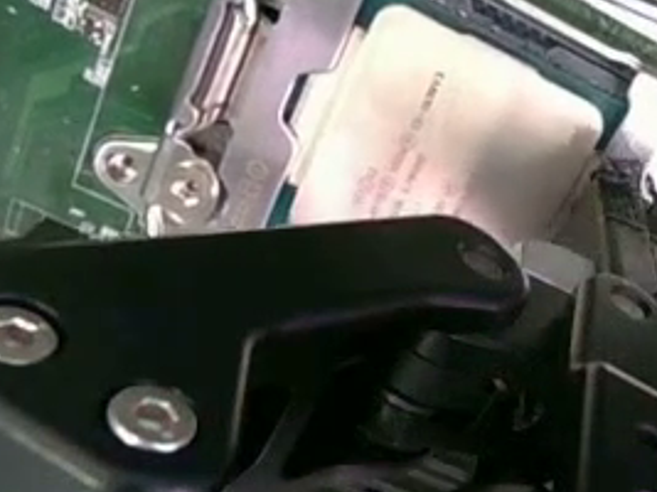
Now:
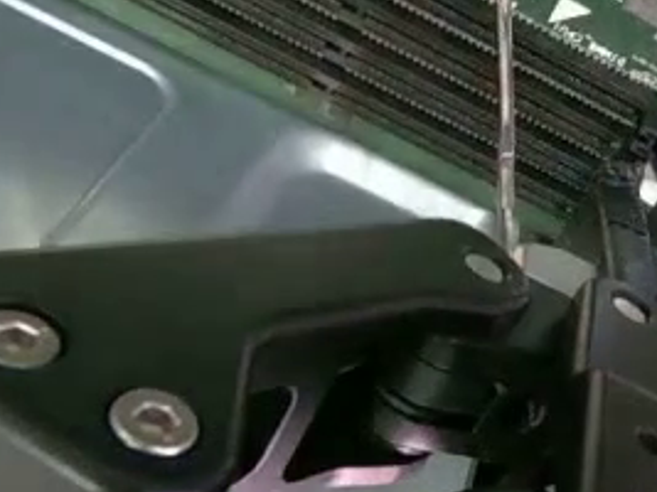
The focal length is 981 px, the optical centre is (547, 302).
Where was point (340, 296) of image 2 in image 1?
on the gripper
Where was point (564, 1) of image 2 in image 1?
hidden
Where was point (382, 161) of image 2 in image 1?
out of view
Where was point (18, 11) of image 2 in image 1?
hidden
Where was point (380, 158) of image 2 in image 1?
out of view
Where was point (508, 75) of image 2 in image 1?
out of view
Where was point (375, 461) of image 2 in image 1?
on the gripper
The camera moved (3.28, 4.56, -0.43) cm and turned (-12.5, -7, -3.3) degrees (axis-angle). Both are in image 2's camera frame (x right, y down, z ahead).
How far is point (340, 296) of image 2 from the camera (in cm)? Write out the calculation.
Match in image 1: it moves with the camera, so can't triangulate
Estimated depth ≈ 9.4 cm
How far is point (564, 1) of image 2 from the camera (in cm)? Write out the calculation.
Match in image 1: hidden, so can't triangulate
Estimated depth ≈ 19.1 cm
